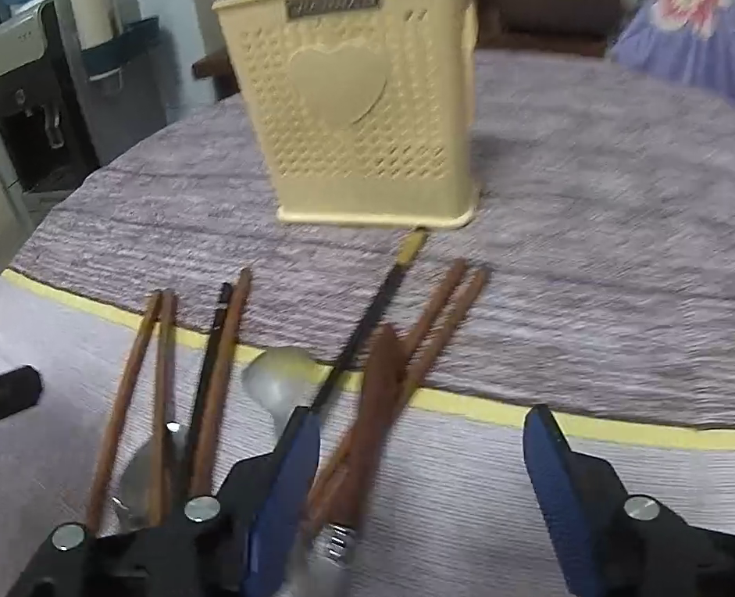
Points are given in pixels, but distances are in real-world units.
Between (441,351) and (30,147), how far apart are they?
111.2 cm

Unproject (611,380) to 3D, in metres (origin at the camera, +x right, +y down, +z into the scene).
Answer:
(0.105, 0.036, 0.188)

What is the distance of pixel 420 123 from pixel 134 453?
0.22 m

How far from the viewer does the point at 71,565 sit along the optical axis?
6.1 centimetres

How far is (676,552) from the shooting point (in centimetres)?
5.8

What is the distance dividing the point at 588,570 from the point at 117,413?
22.6 cm

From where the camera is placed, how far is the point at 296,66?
0.24 m

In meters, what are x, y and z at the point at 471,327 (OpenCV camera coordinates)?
(0.050, 0.014, 0.227)

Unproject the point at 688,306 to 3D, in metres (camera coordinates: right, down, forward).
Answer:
(0.164, 0.005, 0.207)

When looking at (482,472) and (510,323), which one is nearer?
(482,472)

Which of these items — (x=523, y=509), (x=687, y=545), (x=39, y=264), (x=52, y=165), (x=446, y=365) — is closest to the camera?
(x=687, y=545)

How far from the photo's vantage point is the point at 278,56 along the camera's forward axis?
0.780 ft

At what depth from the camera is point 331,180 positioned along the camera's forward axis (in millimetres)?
292

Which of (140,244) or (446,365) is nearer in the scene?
(446,365)

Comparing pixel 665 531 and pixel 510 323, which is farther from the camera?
pixel 510 323

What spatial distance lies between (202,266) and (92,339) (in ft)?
0.29

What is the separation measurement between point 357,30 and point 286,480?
0.694 ft

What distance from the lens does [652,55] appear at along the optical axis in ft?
1.90

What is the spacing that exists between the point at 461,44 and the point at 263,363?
0.18 meters

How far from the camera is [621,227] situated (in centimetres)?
26.2

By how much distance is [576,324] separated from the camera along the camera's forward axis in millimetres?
216

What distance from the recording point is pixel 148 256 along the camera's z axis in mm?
324

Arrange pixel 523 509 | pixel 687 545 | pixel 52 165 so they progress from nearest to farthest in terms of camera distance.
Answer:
1. pixel 687 545
2. pixel 523 509
3. pixel 52 165
